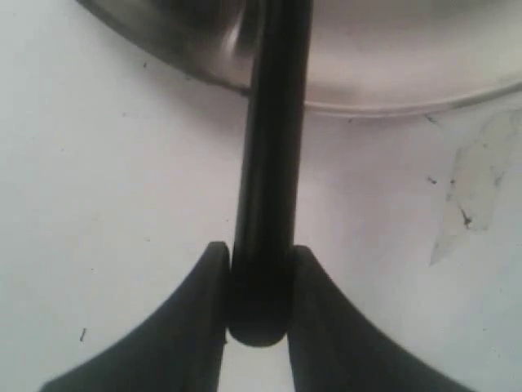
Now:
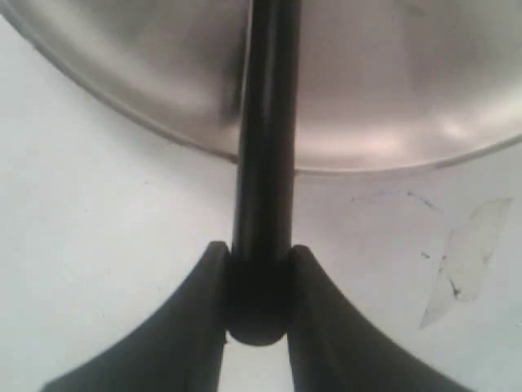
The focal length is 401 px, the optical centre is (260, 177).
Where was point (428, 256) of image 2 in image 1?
[435, 182]
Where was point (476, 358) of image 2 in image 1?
[493, 295]
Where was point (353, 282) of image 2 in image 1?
[354, 216]
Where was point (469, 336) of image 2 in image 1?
[483, 271]
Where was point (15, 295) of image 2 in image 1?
out of view
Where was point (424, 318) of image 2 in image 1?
[433, 252]
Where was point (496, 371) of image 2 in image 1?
[515, 309]
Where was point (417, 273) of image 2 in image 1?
[423, 201]
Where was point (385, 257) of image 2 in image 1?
[387, 186]
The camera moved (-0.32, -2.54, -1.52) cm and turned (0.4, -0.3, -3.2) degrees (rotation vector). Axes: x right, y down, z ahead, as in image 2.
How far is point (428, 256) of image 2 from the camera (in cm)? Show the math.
In image 1: (435, 182)
Lens distortion: small
With the camera's turn undone = (435, 182) rotated by (-0.4, 0.3, 3.2) degrees = (437, 195)
Disparity in y = 195 - 256 = -61 px
Pixels from centre = 195 - 177 = 18 px
Depth = (focal length * move down - pixels from centre * move ahead) / disparity = (401 * (-2.54) - 18 * (-1.52)) / (-61) = (-1018.54 - (-27.36)) / (-61) = -991.18 / (-61) = 16.2 cm
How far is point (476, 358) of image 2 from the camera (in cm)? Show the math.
In image 1: (493, 295)
Lens distortion: small
With the camera's turn undone = (493, 295) rotated by (-0.4, 0.3, 3.2) degrees = (489, 311)
Disparity in y = 311 - 358 = -47 px
Pixels from centre = 311 - 177 = 134 px
Depth = (focal length * move down - pixels from centre * move ahead) / disparity = (401 * (-2.54) - 134 * (-1.52)) / (-47) = (-1018.54 - (-203.68)) / (-47) = -814.86 / (-47) = 17.3 cm
